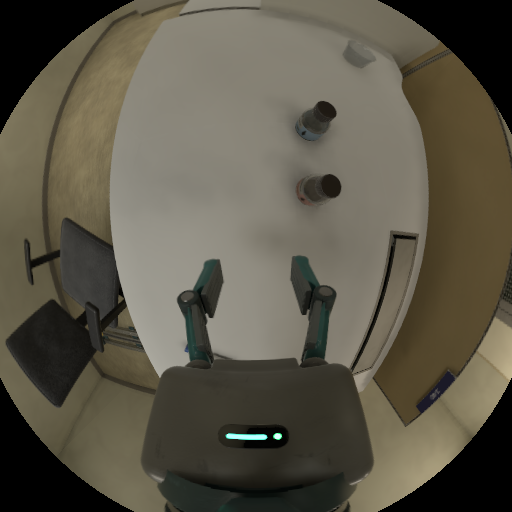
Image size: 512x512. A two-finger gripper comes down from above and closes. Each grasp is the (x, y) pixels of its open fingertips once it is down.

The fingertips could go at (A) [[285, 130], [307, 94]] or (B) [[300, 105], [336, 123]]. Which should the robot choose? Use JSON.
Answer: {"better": "B", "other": "slips"}

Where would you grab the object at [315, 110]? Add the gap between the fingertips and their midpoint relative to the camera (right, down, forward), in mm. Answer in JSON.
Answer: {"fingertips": [[313, 145], [315, 99]], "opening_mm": 81, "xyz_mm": [78, -178, 166]}

